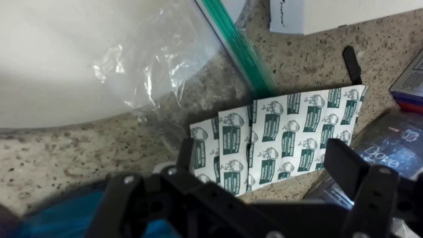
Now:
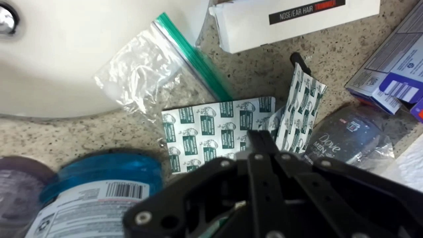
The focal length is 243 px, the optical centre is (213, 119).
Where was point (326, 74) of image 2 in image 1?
[374, 75]
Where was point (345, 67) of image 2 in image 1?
[392, 68]
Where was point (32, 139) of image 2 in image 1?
out of view
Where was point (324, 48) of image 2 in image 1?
[376, 42]
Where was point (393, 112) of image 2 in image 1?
out of view
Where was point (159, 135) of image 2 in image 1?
hidden
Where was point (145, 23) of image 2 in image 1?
out of view
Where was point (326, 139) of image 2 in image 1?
[376, 152]
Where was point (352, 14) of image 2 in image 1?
out of view
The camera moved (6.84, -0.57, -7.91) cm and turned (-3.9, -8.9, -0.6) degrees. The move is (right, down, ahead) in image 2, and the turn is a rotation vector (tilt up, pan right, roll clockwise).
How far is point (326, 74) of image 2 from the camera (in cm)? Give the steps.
Same point in image 1: (374, 75)
Lens distortion: small
With the camera's turn undone = (374, 75) rotated by (3.9, 8.9, 0.6) degrees = (439, 53)
Shift in x = 439 - 326 = 113 px
Pixels from centre = 439 - 213 = 226 px
Depth = (focal length * move right - pixels from centre * move ahead) / shift = (243 * 6.84 - 226 * (-7.91)) / 113 = (1662.12 - (-1787.66)) / 113 = 3449.78 / 113 = 30.5 cm
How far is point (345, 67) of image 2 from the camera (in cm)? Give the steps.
Same point in image 1: (392, 68)
Lens distortion: small
With the camera's turn undone = (392, 68) rotated by (3.9, 8.9, 0.6) degrees = (463, 44)
Shift in x = 463 - 345 = 118 px
Pixels from centre = 463 - 213 = 250 px
Depth = (focal length * move right - pixels from centre * move ahead) / shift = (243 * 6.84 - 250 * (-7.91)) / 118 = (1662.12 - (-1977.5)) / 118 = 3639.62 / 118 = 30.8 cm
